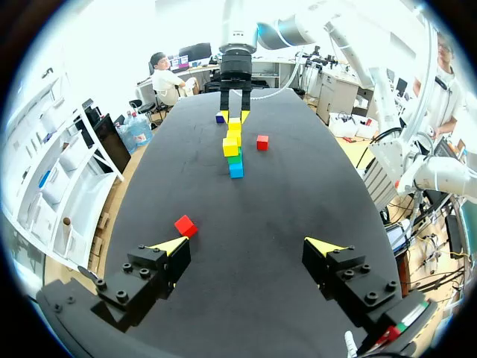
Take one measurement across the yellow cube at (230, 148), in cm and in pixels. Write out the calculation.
True size: about 4.2 cm
Opposite edges: (230, 137), (230, 156)
Size in the image = 156 - 137 = 19 px
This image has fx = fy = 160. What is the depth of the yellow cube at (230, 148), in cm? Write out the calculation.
Distance from the camera = focal length * true size / size in the image = 160 * 4.2 / 19 = 35.4 cm
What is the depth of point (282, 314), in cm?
18.8
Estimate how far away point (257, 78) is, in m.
2.553
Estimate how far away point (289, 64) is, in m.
2.267
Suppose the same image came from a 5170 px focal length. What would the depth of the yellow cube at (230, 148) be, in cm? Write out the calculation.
Distance from the camera = focal length * true size / size in the image = 5170 * 4.2 / 19 = 1142.8 cm
